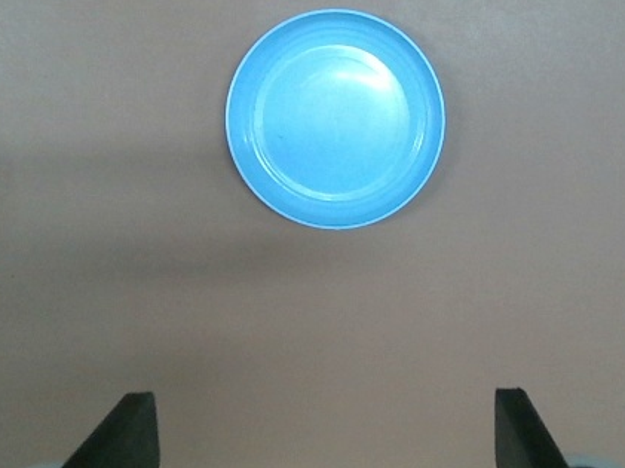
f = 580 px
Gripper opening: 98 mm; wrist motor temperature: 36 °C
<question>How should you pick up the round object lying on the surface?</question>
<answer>Grip it gently by the rim.</answer>
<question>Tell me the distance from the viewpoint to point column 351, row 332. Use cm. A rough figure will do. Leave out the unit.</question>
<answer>58</answer>
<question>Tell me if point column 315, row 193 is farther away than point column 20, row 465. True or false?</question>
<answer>False</answer>
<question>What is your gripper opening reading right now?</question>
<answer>98 mm</answer>
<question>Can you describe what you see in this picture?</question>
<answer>A blue plate lies on a plain brownish-grey surface, with two dark gripper fingers at the bottom edge of the view.</answer>
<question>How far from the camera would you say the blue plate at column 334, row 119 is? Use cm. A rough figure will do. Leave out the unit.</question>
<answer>52</answer>
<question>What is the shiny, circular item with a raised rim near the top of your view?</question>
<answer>A blue plate.</answer>
